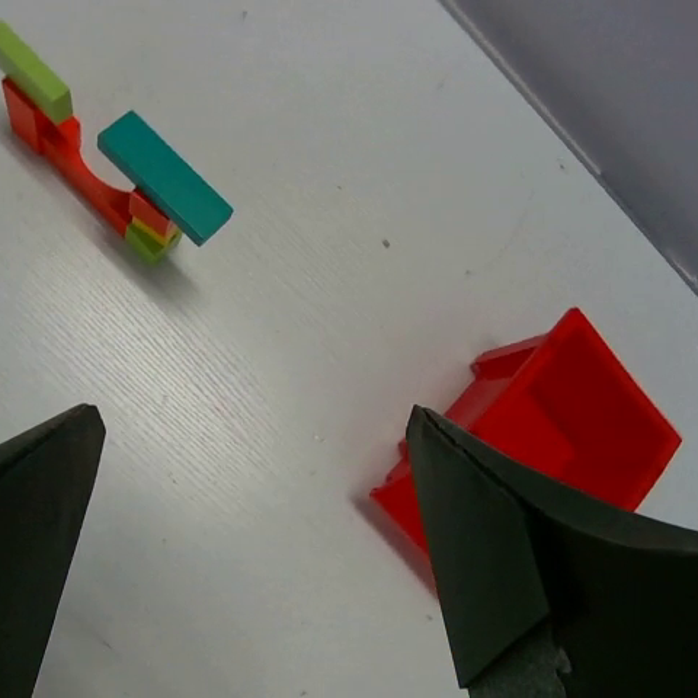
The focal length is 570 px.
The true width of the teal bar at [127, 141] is 2.6 cm.
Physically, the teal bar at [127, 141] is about 7.5 cm in length.
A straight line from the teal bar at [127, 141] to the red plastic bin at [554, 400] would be 34.5 cm long.
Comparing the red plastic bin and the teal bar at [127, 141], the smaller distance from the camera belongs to the teal bar.
